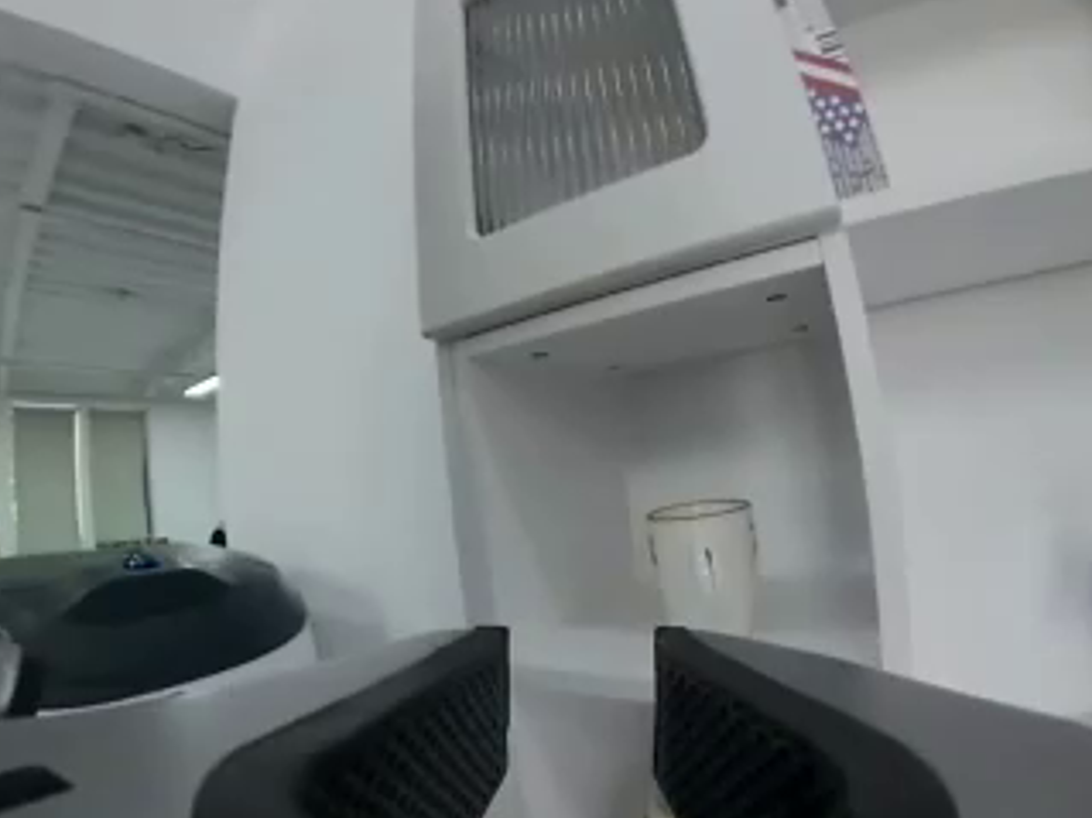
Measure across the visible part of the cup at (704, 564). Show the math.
Physical size ≈ 7.5 cm
Endpoints: (648, 564), (754, 564)
Size in the image = 754 − 648 = 106 px
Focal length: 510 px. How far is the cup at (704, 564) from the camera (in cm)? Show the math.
Distance from the camera = focal length × physical size ÷ size in the image = 510 × 7.5 ÷ 106 = 36.1 cm
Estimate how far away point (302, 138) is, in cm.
104.1
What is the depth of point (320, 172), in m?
0.979
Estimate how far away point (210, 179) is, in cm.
190.0
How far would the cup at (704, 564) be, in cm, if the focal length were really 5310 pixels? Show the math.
Distance from the camera = focal length × physical size ÷ size in the image = 5310 × 7.5 ÷ 106 = 375.7 cm
